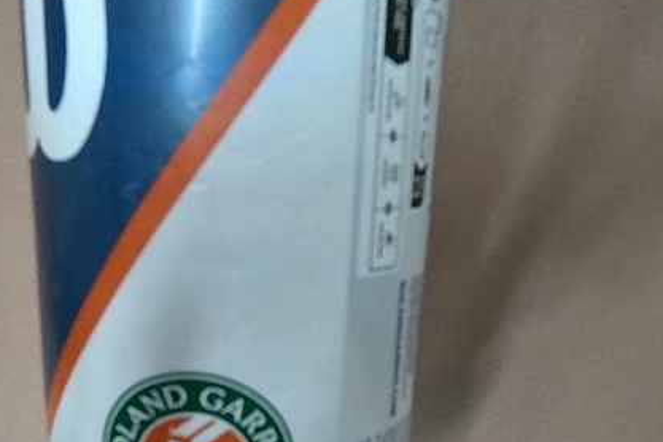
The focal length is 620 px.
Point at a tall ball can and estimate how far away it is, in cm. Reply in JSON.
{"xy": [232, 85], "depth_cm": 7.6}
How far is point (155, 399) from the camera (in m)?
0.089
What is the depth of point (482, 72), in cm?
14.4
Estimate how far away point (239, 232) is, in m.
0.081
